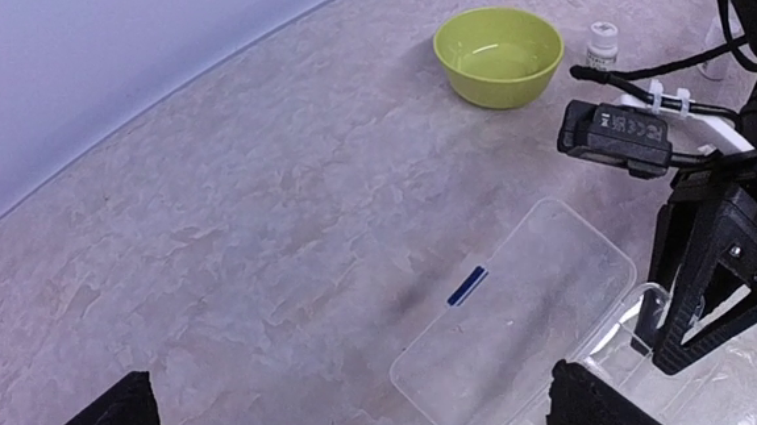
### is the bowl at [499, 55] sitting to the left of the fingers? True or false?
False

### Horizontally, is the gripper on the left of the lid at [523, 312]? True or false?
True

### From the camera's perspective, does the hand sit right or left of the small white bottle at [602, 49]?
left

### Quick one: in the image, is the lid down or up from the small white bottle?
down

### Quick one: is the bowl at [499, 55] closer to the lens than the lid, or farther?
farther

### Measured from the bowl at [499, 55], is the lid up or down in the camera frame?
down

